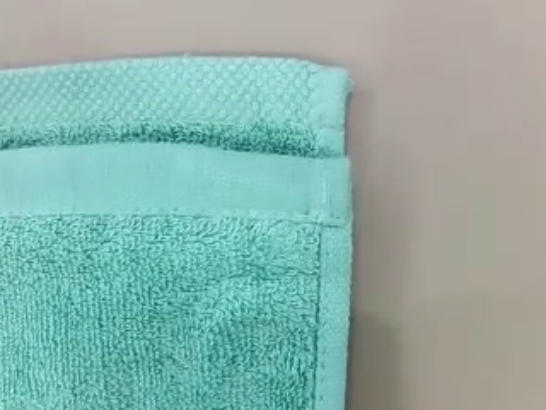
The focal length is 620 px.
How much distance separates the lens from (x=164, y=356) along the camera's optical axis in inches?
6.06

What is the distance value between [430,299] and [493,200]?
31 mm

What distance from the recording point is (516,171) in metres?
0.154

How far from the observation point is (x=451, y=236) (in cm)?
15.6

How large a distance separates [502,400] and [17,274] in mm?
137

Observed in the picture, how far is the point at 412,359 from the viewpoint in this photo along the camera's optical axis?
0.516 ft

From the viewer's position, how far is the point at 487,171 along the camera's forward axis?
0.154 meters

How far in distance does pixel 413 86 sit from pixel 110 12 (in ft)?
0.274

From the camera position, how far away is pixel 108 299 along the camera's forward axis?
0.510 ft

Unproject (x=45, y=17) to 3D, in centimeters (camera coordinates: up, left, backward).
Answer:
(5.4, 6.4, -16.3)

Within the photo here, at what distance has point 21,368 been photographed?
160 millimetres

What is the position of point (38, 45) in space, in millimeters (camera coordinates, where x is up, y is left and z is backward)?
(46, 65, -163)

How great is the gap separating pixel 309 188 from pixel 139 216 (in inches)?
1.71

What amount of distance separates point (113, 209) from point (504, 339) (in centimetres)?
10.8

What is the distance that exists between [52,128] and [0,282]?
0.147ft

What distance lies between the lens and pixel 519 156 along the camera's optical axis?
0.504 feet

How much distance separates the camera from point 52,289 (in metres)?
0.157

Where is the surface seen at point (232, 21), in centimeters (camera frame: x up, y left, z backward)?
(4.9, 1.0, -15.9)
